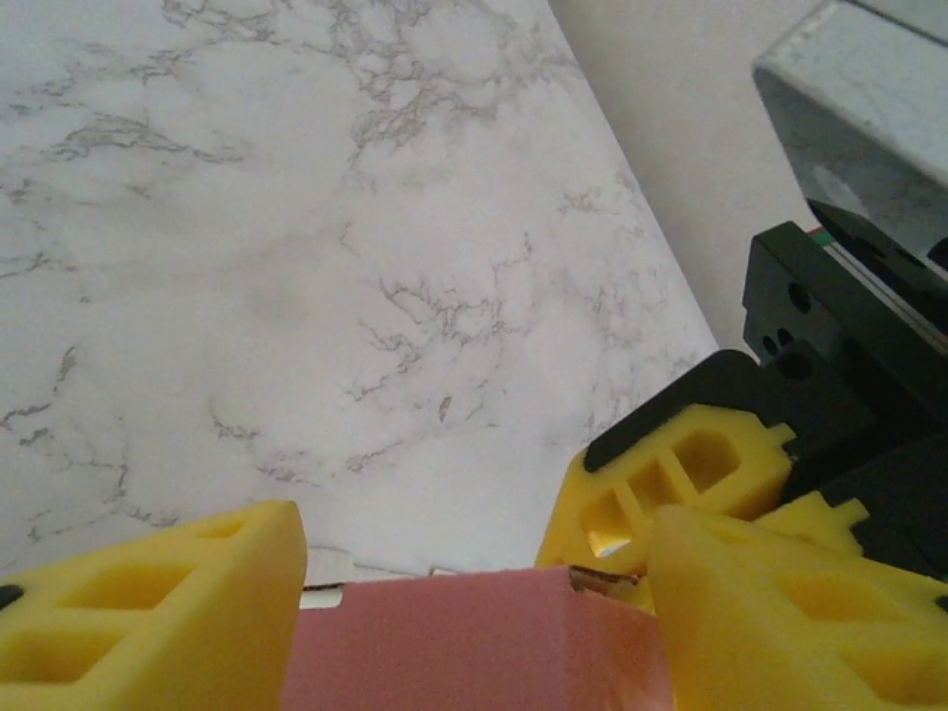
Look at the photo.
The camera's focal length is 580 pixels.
From this vantage point, how far off is the paper box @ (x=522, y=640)?
Roughly 3.2 inches.
